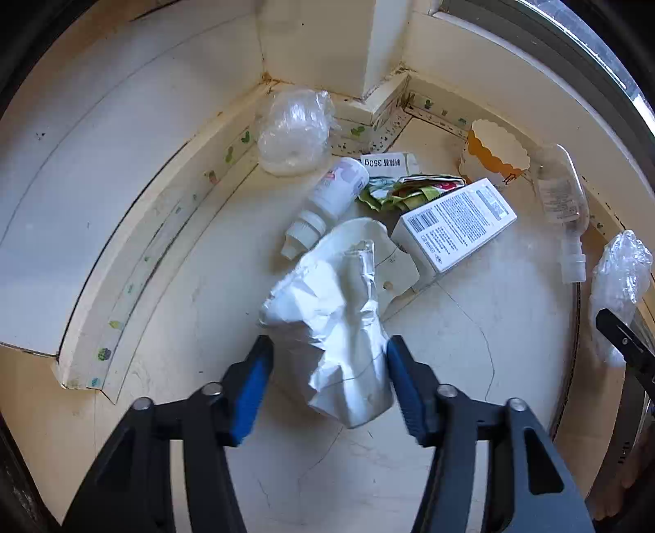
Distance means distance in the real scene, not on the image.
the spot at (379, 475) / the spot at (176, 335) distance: 13.3 centimeters
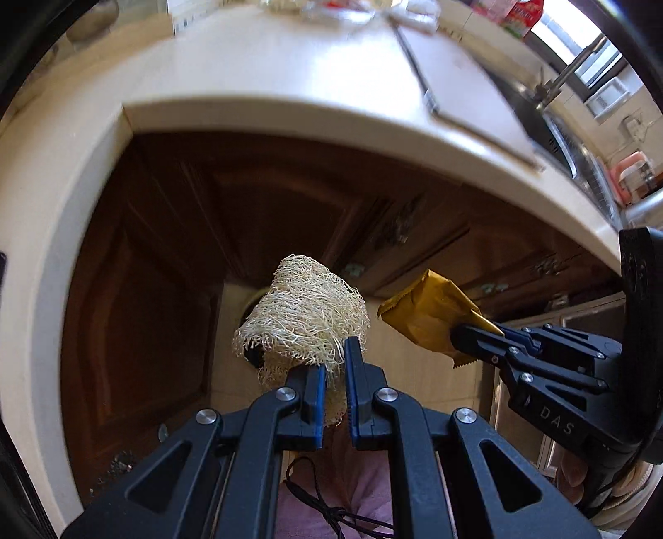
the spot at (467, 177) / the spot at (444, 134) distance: 5.7 centimeters
